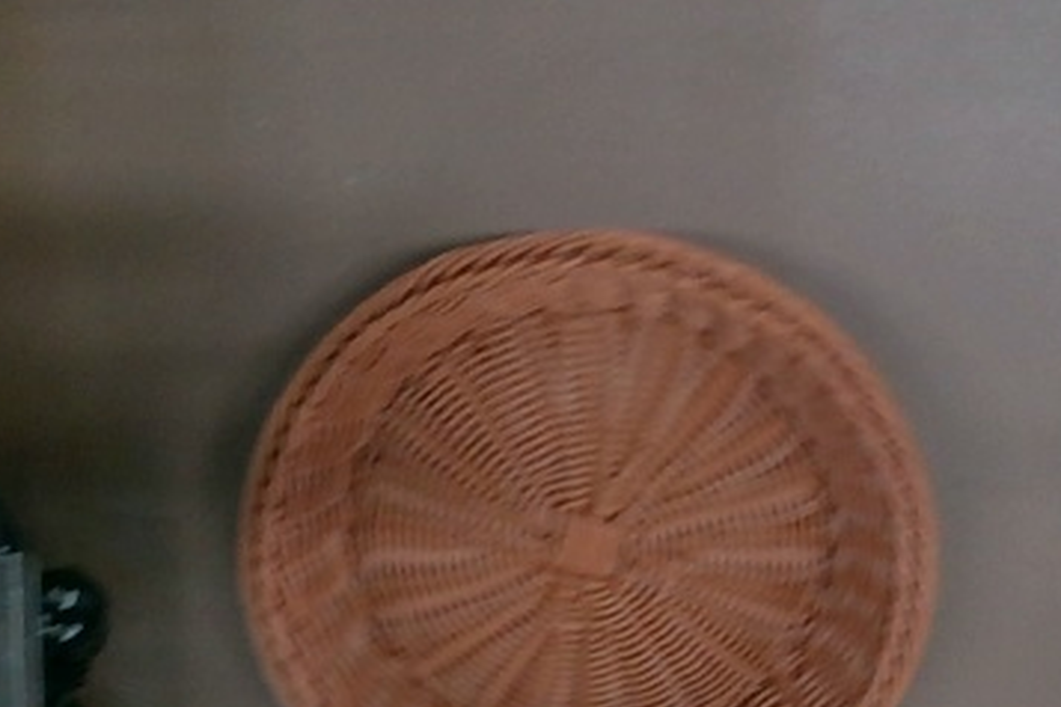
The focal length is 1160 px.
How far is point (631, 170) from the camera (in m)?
0.490
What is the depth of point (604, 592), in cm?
53.4
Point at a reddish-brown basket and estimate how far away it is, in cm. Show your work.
Location: (589, 515)
Endpoints: (242, 551), (934, 551)
Size in the image = 934 − 242 = 692 px
True size ≈ 28.9 cm
Depth = focal length × true size / size in the image = 1160 × 28.9 / 692 = 48.4 cm
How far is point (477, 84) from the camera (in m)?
0.481
